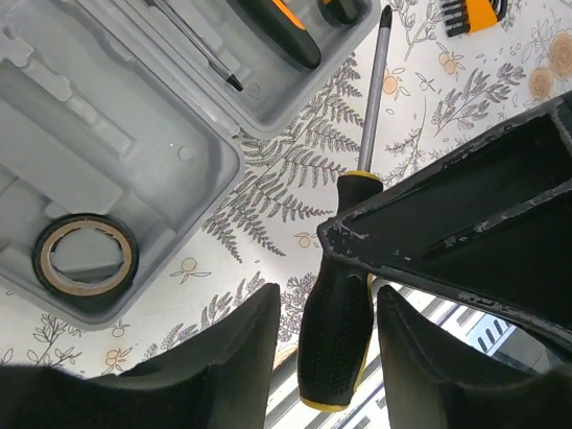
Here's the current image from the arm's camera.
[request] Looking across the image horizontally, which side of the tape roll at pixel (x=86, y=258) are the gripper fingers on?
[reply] Right.
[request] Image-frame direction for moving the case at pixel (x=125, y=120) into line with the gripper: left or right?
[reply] Right.
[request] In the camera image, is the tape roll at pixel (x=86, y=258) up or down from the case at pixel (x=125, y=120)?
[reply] Down.
